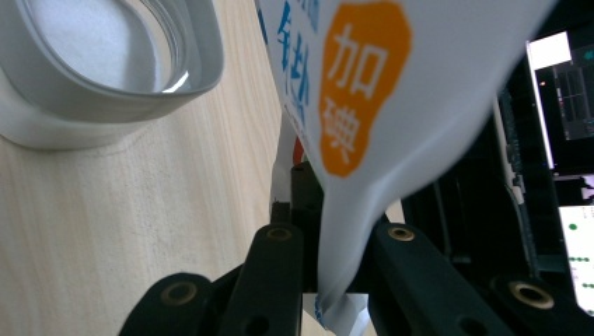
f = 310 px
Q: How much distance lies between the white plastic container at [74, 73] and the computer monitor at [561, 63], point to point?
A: approx. 63.2 inches
